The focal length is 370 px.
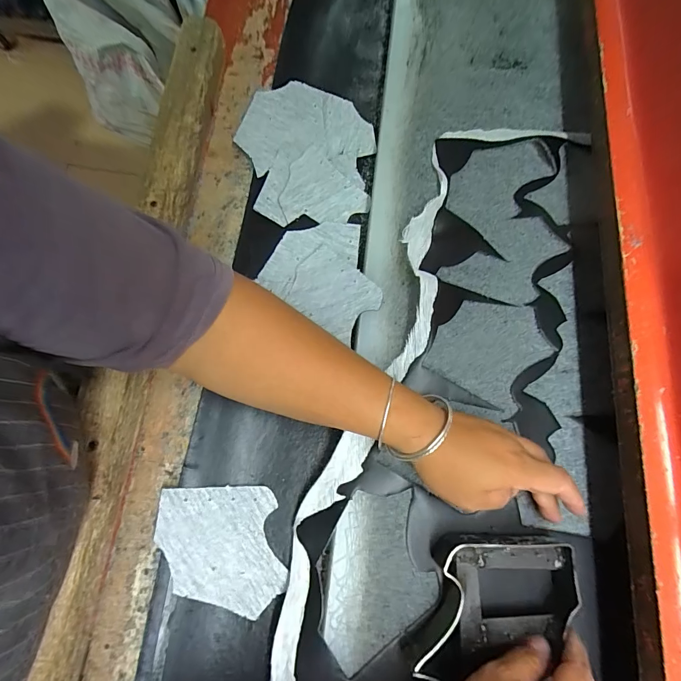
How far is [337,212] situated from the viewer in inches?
16.94

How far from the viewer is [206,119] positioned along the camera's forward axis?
0.414 m

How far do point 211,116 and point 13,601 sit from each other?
0.452 meters

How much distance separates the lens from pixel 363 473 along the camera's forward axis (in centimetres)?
33.2

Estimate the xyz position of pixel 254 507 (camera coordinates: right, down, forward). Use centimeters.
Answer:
(-8.0, 15.5, 34.5)

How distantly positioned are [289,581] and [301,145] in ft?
1.481

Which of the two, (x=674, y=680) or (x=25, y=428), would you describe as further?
(x=674, y=680)

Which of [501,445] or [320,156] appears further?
[320,156]

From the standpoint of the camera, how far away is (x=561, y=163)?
16.86 inches

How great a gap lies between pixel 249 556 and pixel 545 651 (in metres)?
0.245

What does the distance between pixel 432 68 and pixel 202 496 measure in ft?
1.797

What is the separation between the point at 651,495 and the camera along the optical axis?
0.920 ft

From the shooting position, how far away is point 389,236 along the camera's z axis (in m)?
0.402

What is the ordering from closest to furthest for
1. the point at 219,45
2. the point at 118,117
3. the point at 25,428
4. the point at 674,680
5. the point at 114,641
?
the point at 25,428, the point at 674,680, the point at 114,641, the point at 219,45, the point at 118,117

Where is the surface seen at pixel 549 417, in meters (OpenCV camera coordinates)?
(0.201, 0.074, 0.359)

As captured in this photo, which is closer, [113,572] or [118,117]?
[113,572]

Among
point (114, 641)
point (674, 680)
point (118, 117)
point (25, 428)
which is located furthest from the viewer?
point (118, 117)

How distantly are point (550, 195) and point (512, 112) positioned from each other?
11.4 cm

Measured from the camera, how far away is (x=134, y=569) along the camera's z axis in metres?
0.318

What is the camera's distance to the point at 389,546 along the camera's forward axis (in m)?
0.321

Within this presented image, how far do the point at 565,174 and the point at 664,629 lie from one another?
0.429 m

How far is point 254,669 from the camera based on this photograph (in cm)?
32.0

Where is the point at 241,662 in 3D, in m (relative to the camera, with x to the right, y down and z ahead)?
(-0.085, 0.276, 0.320)
